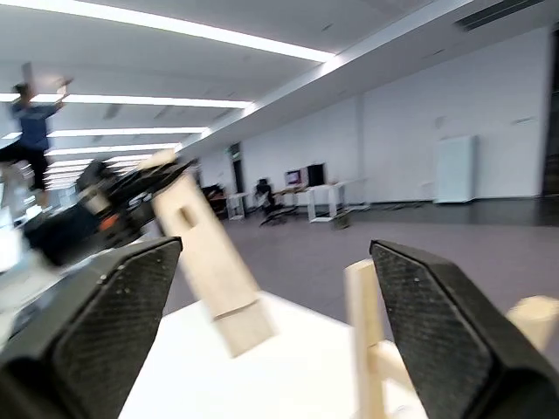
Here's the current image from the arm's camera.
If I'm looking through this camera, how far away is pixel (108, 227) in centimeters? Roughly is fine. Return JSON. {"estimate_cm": 24}
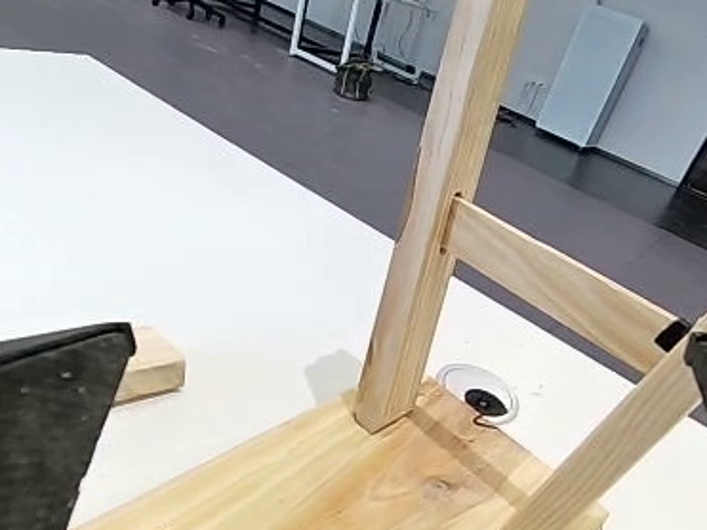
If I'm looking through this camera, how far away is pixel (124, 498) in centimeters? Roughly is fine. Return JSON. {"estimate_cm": 24}
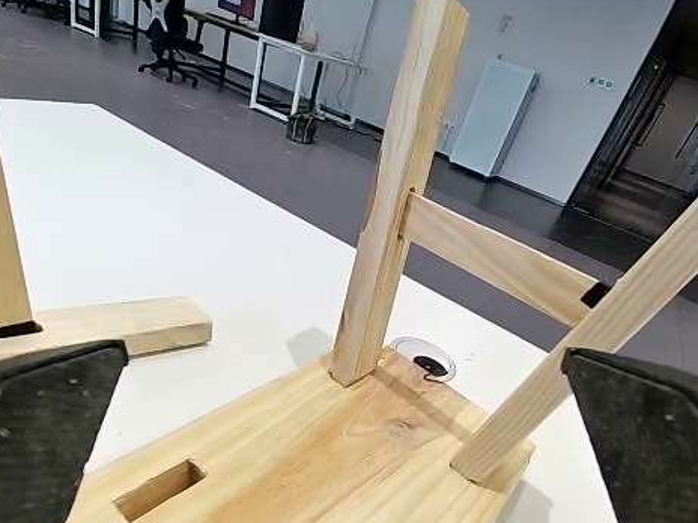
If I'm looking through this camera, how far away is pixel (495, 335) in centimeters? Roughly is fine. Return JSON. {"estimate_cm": 46}
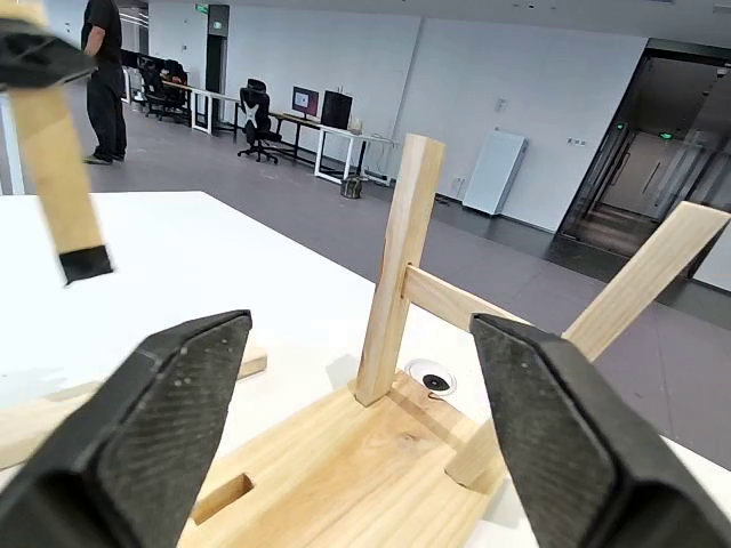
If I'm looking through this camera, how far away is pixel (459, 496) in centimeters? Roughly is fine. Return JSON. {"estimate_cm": 24}
